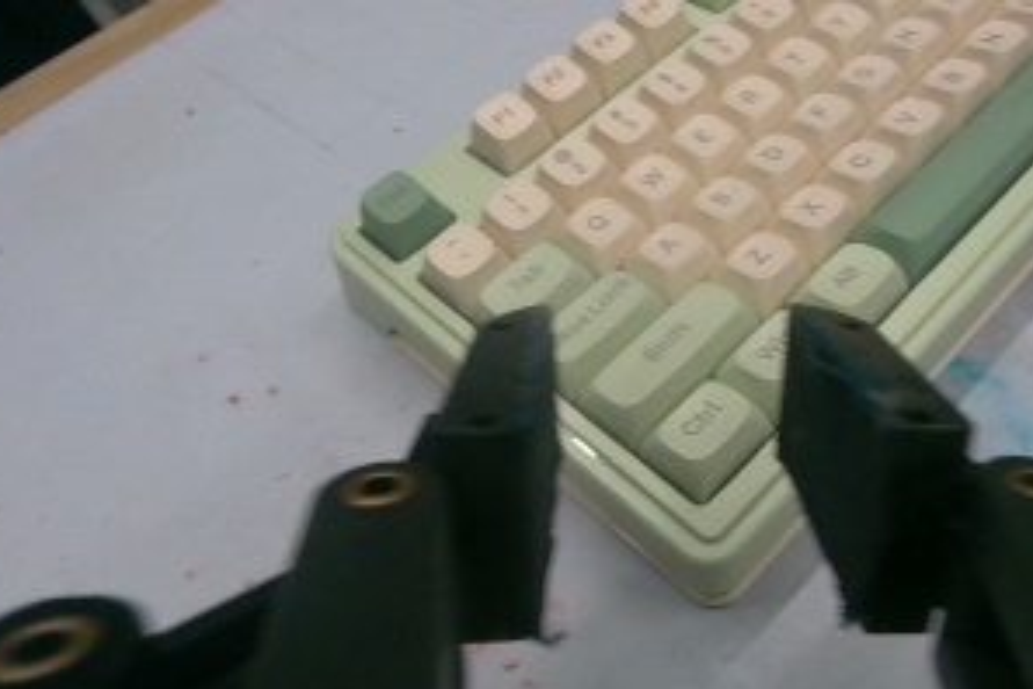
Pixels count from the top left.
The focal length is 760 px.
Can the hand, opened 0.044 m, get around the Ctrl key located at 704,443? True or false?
True
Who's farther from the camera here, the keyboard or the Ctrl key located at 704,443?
The keyboard
